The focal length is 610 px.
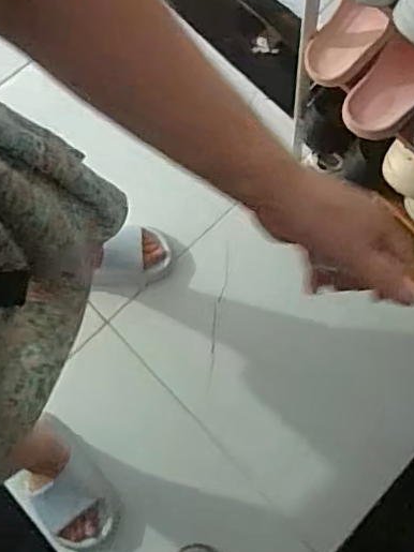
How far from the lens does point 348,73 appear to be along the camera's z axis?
2.644 feet

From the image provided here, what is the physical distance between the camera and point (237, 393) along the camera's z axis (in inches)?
51.20

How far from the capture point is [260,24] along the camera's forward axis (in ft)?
4.567

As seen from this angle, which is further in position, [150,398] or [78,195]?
[150,398]

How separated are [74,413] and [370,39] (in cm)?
89.2

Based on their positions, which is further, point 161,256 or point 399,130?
point 161,256

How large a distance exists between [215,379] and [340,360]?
0.463 meters

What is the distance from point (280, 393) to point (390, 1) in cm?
122.3

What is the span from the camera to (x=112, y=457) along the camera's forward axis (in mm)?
1257

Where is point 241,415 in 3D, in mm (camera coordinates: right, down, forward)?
(74, 276, 1290)

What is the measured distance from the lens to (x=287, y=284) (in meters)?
1.278

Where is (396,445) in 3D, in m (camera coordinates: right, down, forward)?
(0.457, 0.403, 1.505)

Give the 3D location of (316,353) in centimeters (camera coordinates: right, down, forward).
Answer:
(29.4, 20.2, 165.3)

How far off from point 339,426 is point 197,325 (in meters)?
0.516

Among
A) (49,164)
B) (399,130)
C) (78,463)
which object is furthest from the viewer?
(78,463)

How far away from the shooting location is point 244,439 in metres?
1.277

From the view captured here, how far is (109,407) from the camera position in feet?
4.211

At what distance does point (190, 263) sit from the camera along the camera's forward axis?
132.2 centimetres

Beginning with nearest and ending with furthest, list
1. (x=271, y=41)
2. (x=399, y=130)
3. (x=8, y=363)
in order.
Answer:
1. (x=399, y=130)
2. (x=8, y=363)
3. (x=271, y=41)

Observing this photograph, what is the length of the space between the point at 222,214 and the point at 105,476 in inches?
21.54

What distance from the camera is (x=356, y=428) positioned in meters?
1.563

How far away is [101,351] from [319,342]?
622 mm

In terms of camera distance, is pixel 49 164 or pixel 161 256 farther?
pixel 161 256
